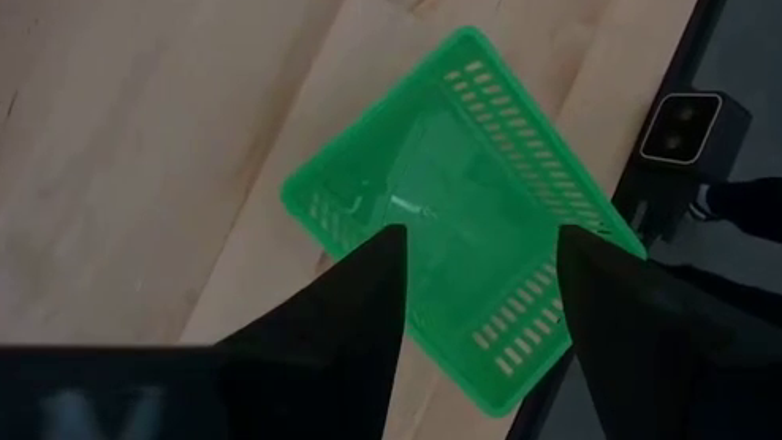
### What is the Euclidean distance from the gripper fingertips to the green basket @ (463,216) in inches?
7.2

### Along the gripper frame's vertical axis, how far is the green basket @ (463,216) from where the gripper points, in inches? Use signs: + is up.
-2.9

